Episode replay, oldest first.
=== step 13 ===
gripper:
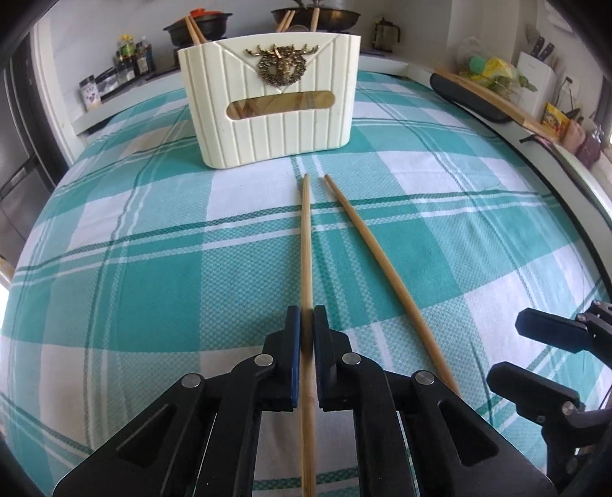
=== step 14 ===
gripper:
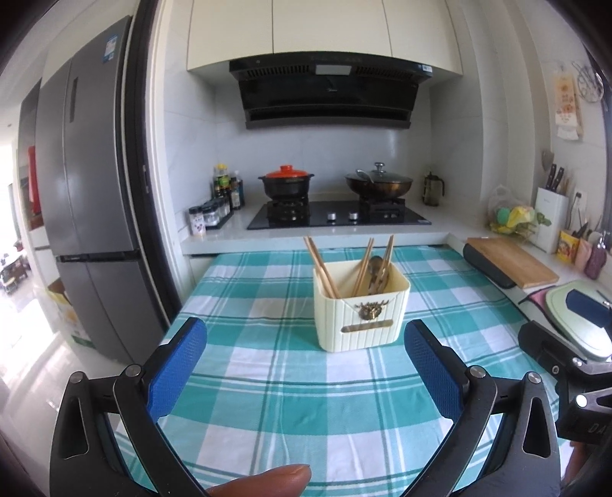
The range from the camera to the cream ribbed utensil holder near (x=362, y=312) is 36.9 cm.
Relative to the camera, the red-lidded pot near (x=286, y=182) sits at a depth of 96.0 cm.
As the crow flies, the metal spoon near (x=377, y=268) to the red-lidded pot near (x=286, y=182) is 63.0 cm.
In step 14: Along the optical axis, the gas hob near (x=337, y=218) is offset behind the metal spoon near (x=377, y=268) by 49.7 cm.
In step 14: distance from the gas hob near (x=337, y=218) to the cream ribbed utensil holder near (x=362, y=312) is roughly 64.8 cm
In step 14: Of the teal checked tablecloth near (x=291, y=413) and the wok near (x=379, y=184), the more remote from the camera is the wok.
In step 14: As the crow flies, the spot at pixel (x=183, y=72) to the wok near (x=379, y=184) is 96.8 cm.
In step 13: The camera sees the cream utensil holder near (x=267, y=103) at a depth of 17.1 cm.
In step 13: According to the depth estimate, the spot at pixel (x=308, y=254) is 14.9 cm from the camera.
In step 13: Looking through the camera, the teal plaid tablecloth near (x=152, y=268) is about 14.6 cm away.
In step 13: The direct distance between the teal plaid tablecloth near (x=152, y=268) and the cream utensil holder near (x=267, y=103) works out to 16.1 cm.
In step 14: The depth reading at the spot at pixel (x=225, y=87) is 105.4 cm.
